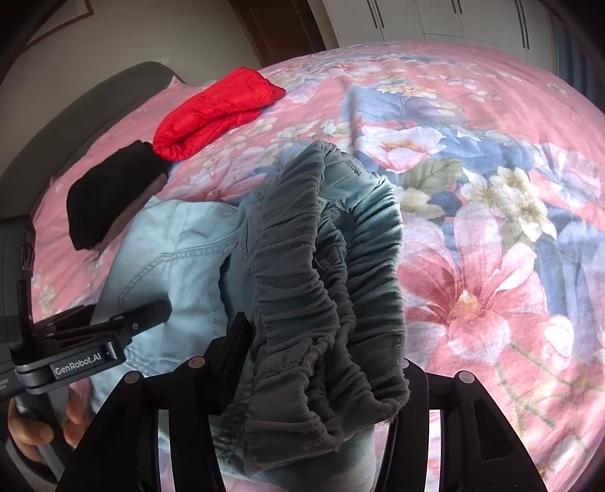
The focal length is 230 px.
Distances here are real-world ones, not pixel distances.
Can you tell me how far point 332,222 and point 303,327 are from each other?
48mm

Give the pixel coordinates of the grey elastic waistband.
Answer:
[324, 287]

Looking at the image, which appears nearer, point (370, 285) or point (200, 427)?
point (200, 427)

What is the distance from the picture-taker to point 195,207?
0.175 metres

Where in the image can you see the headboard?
[94, 106]

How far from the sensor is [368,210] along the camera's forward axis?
0.101 m

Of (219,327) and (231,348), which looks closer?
(231,348)

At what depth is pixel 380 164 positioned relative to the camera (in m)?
0.170

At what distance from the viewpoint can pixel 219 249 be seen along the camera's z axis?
0.159m

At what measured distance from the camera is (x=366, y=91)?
25.2 centimetres

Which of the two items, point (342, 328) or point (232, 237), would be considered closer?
point (342, 328)

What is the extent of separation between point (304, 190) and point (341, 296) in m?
0.045

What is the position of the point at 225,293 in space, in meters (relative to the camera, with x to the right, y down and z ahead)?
(-0.050, 0.022, 0.145)

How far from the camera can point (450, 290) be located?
0.347ft

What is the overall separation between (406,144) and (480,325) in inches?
6.30

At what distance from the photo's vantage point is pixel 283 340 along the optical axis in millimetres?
81

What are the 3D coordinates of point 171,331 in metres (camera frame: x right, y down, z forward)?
(-0.093, 0.051, 0.142)

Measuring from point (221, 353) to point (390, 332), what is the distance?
6.5 cm

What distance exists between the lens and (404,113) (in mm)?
205
